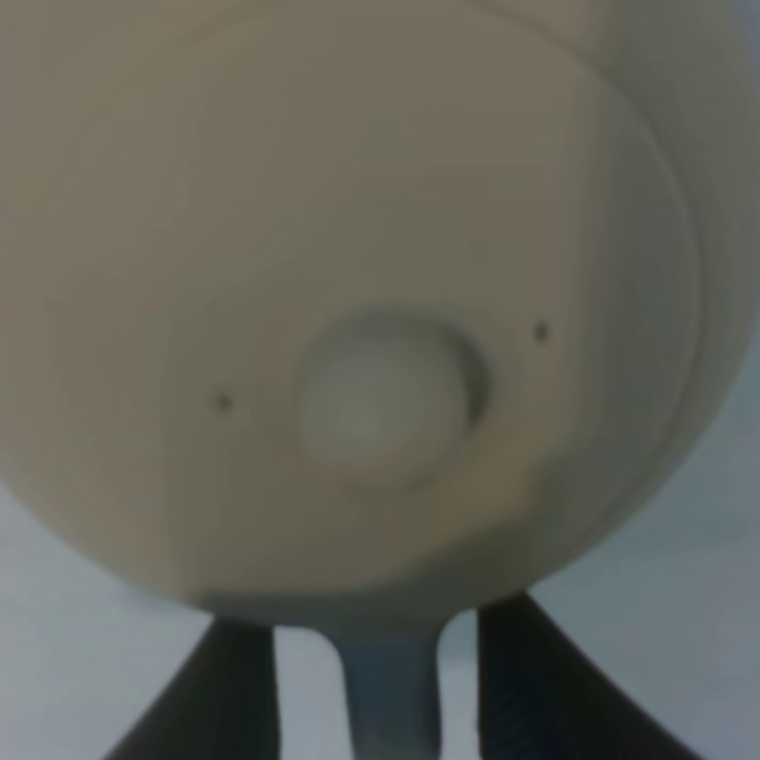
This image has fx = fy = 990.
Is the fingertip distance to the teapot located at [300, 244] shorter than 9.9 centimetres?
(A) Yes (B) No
A
